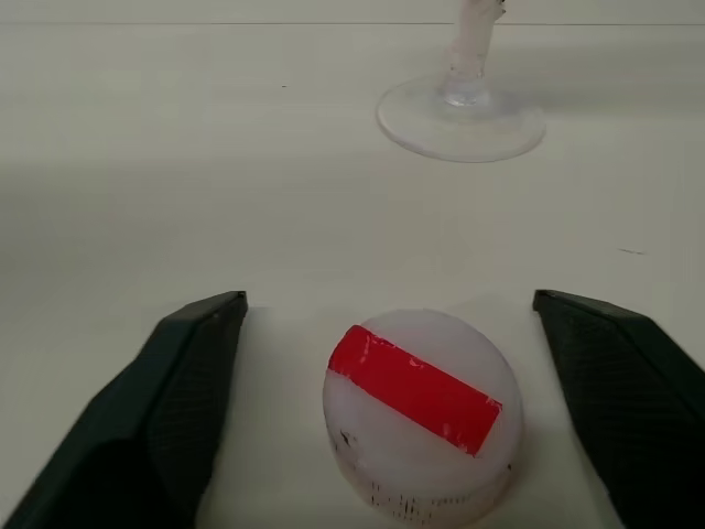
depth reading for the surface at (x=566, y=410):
9.0 centimetres.
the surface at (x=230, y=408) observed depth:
8.9 centimetres.
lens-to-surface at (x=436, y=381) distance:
7.6 centimetres.
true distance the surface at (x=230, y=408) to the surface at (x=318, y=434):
1.9 centimetres.
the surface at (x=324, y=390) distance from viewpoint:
8.1 centimetres.
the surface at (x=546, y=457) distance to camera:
8.4 centimetres.
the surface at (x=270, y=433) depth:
8.6 centimetres.
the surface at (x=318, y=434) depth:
8.8 centimetres.
